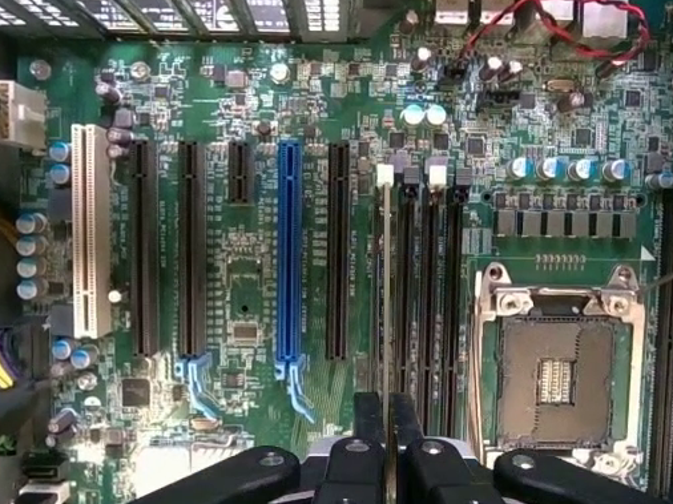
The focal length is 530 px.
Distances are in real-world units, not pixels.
Question: What's the as-the-crow-flies distance from the spot at pixel (584, 402) to the spot at pixel (613, 165)? Reply in plain English.
Answer: Somewhere around 10.2 centimetres.

Question: The spot at pixel (210, 136) from the spot at pixel (148, 173), distance? Reply in plain English.
Answer: 3.0 centimetres

Question: Is the spot at pixel (210, 136) or the spot at pixel (369, 408) the nearer one? Reply in plain English.
Answer: It's the spot at pixel (369, 408).

Question: Distance, the spot at pixel (36, 257) to the spot at pixel (249, 109)? Reply in plain English.
Answer: Approximately 10.7 centimetres.

Question: Give the depth of the spot at pixel (36, 257) relative to the camera. Reply in plain English.
Answer: I'd estimate 21.6 centimetres.

Question: Say the depth of the spot at pixel (148, 173). Reply in plain English.
Answer: Depth: 21.0 centimetres.

